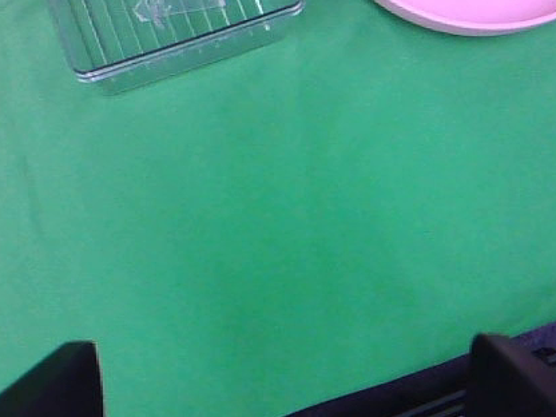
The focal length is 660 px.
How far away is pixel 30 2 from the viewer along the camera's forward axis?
403mm

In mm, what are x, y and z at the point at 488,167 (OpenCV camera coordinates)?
(129, -25, 405)

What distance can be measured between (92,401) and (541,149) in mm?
360

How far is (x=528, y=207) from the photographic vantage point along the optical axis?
40.2 centimetres

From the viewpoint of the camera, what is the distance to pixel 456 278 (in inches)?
15.46

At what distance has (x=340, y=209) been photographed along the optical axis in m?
0.40

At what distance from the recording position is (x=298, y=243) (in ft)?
1.28

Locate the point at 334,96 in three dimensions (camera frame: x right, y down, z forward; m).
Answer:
(0.035, -0.069, 0.406)

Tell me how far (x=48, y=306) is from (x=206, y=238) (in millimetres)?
96

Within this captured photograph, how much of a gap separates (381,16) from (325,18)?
36 millimetres

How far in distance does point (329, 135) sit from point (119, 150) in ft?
0.41

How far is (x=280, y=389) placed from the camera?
14.80 inches

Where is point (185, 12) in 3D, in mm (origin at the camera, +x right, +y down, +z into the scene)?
(-57, -120, 407)

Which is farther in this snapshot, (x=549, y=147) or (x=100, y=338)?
(x=549, y=147)

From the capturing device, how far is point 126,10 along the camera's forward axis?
40.5cm

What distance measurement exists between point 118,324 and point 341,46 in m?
0.21

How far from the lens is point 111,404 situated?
36.9 centimetres

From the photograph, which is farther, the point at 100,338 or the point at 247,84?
the point at 247,84

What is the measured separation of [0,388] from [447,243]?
0.27m

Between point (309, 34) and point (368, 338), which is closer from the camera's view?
point (368, 338)

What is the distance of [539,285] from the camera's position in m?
0.40
